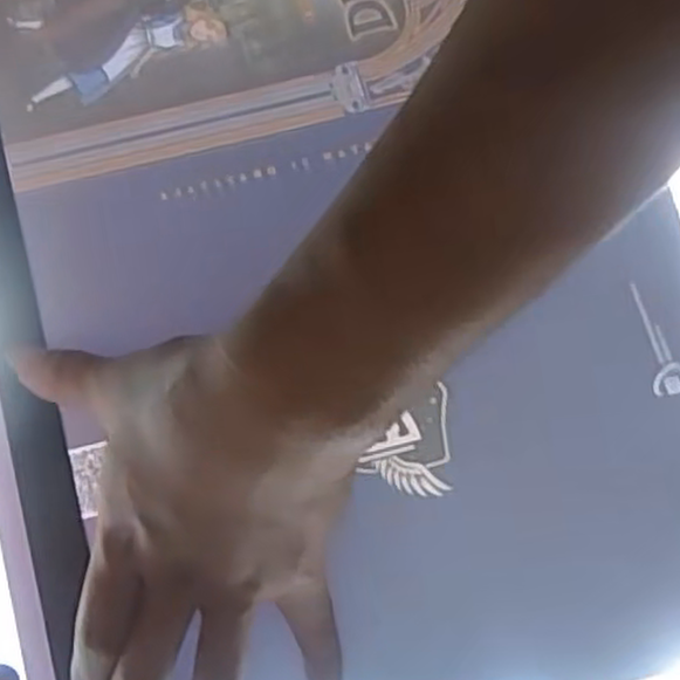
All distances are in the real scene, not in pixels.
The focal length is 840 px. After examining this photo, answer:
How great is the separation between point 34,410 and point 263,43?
0.193 m

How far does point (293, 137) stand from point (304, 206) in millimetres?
34

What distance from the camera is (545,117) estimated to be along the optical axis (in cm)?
23.2

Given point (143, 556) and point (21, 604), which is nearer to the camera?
point (143, 556)

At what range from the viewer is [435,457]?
14.16 inches

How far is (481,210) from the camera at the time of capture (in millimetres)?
236

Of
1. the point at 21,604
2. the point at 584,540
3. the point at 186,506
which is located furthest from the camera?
the point at 584,540

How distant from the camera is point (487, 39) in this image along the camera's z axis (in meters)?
0.247

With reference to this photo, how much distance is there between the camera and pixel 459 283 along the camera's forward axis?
0.778 ft

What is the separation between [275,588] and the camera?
11.73 inches

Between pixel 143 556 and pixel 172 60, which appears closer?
pixel 143 556

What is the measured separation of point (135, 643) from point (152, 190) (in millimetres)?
186

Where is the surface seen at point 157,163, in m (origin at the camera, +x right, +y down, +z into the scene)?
(-0.081, -0.078, 0.361)

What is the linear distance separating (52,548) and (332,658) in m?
0.118

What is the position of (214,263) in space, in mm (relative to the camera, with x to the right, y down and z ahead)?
(-54, -33, 356)

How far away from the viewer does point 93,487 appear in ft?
1.091

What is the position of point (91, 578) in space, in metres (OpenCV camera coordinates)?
(-0.089, 0.085, 0.291)

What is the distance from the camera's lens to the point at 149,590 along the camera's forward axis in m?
0.291

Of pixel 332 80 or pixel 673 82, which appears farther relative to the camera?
pixel 332 80

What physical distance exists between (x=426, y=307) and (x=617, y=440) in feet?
0.545

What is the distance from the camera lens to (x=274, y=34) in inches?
14.95

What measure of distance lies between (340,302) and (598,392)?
171 millimetres

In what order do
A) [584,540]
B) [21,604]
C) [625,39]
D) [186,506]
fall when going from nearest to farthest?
1. [625,39]
2. [186,506]
3. [21,604]
4. [584,540]
